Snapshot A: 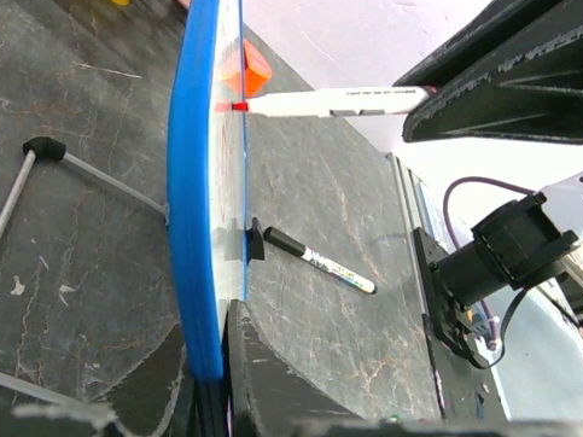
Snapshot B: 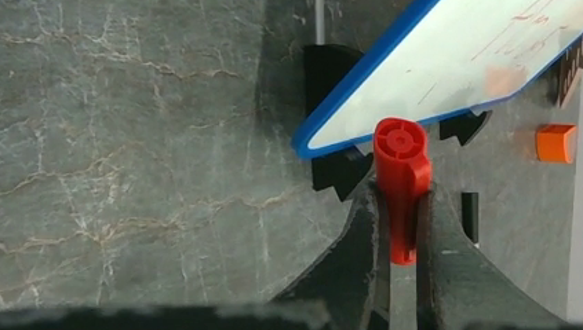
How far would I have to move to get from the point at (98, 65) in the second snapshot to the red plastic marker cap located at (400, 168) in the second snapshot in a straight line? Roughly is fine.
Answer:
12 centimetres
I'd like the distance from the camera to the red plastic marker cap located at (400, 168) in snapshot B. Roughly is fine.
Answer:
13 centimetres
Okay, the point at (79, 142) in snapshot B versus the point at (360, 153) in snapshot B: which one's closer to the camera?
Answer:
The point at (79, 142) in snapshot B
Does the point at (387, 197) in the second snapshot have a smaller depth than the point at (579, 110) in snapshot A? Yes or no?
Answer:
Yes
